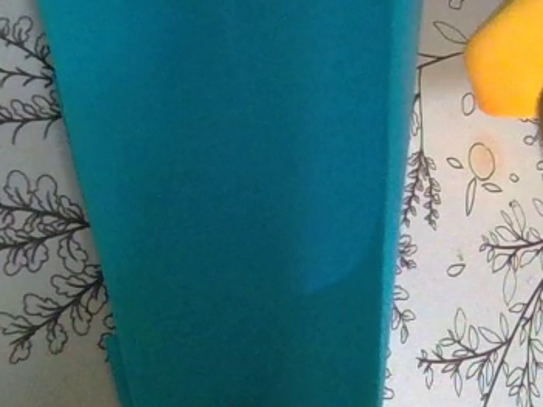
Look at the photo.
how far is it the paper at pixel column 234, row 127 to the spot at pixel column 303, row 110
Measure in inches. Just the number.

0.5

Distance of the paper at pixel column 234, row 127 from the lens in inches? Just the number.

3.8

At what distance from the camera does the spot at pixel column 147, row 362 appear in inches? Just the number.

3.5

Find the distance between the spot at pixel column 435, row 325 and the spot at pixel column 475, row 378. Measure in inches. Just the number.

0.6

